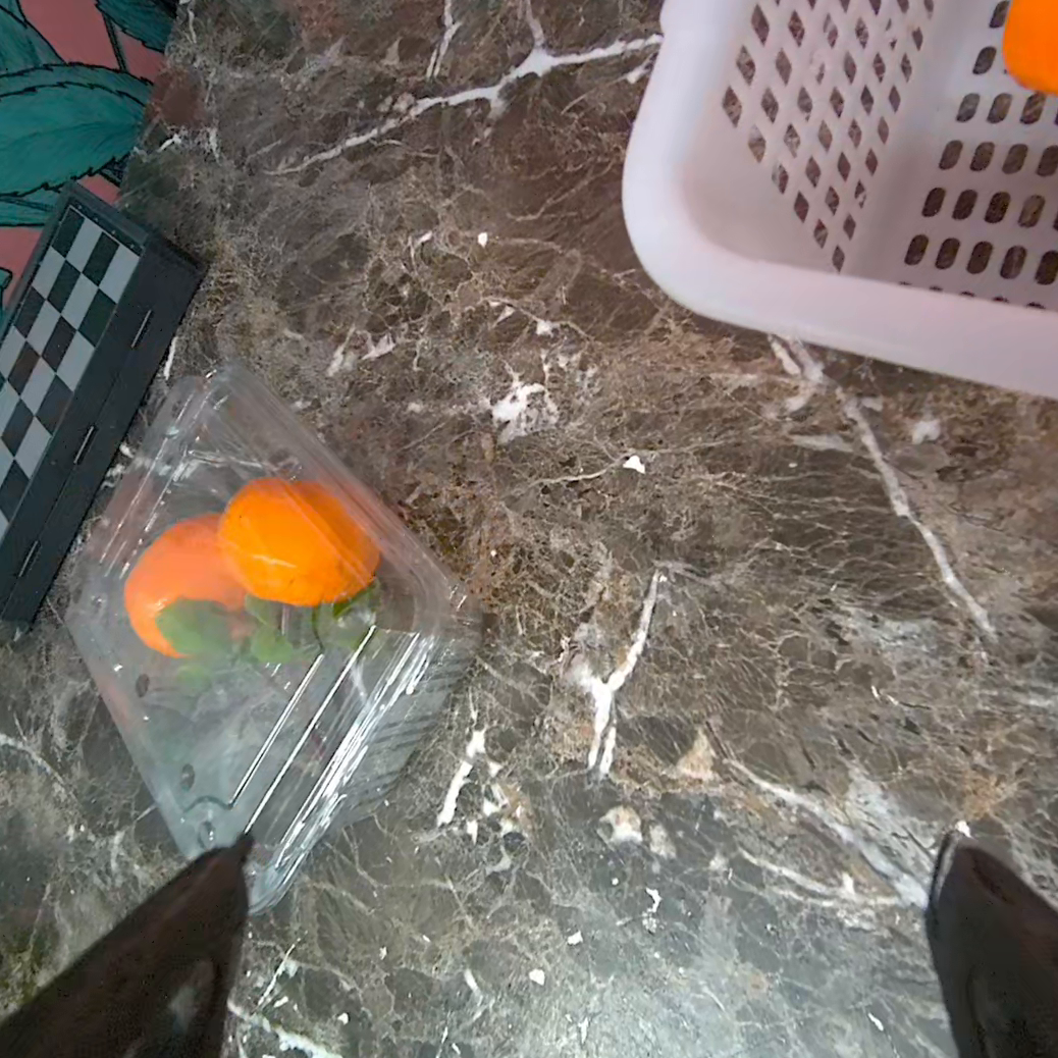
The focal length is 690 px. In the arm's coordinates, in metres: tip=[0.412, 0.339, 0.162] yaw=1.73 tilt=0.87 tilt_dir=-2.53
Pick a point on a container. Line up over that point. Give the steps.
Container: pixel (263, 625)
Going straight down, the gripper lands at: (798, 789)
Offset right in the image ≈ -0.237 m
Offset up in the image ≈ 0.056 m
Image right, in the arm's axes = (cos(yaw), sin(yaw)) = (cos(1.73), sin(1.73)) = (-0.159, 0.987)
Image up, in the arm's axes = (-sin(yaw), cos(yaw)) = (-0.987, -0.159)
Move = offset right × image right + offset up × image up = -0.237 × (-0.159, 0.987) + 0.056 × (-0.987, -0.159) = (-0.018, -0.243) m
Target = tip + move = (0.412, 0.339) + (-0.018, -0.243) = (0.394, 0.096) m
Length of the move = √((-0.018)² + (-0.243)²) = 0.244 m
Lined up already (within 0.02 m)? 0.244 ≥ 0.02, so no
